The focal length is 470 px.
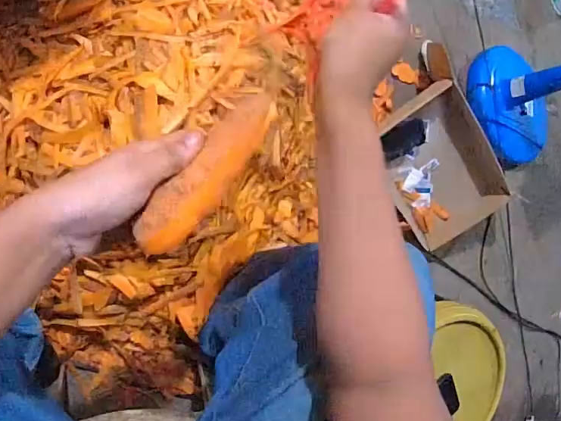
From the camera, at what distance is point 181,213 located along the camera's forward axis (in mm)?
272

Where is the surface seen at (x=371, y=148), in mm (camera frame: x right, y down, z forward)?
(66, -42, 328)

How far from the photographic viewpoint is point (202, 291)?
0.69 metres

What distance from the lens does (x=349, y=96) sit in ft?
1.04

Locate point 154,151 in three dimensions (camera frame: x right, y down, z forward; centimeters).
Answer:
(-7.4, -3.5, 26.8)

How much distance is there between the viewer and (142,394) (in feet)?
2.59

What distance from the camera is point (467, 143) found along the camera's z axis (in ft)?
2.85

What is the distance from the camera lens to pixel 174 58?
0.56 meters

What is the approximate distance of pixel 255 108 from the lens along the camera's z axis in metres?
0.29

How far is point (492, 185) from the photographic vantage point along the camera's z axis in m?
0.89

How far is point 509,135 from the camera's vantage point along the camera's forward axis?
3.370 ft
